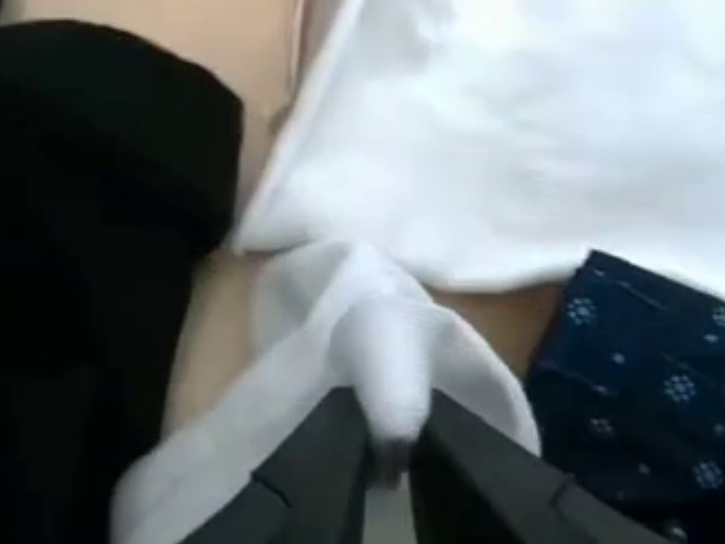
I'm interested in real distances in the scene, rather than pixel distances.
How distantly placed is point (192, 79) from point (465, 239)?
64 mm

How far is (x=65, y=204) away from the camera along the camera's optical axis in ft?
0.423

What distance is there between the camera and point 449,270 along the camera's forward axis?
0.145m

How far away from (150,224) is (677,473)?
0.106 meters

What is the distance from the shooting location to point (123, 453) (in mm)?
126

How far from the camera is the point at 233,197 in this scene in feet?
0.473

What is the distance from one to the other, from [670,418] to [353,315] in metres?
0.062

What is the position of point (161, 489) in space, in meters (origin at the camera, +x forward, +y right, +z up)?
(0.123, -0.035, -0.038)

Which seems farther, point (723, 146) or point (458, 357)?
point (723, 146)

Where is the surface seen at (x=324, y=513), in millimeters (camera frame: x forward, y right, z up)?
(65, -4, -22)

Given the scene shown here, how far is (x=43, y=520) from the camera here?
11.1 cm

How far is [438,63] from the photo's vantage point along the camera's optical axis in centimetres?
14.8

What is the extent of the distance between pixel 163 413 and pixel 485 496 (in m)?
0.085

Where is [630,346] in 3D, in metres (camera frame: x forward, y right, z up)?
(0.135, 0.049, -0.014)

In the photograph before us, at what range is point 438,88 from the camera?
14.8 centimetres

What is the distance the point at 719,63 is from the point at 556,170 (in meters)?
0.038

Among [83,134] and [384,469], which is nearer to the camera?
[384,469]

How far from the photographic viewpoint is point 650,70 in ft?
0.489

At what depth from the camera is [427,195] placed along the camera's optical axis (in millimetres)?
146

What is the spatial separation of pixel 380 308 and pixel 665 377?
0.188 ft

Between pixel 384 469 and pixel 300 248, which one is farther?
pixel 300 248
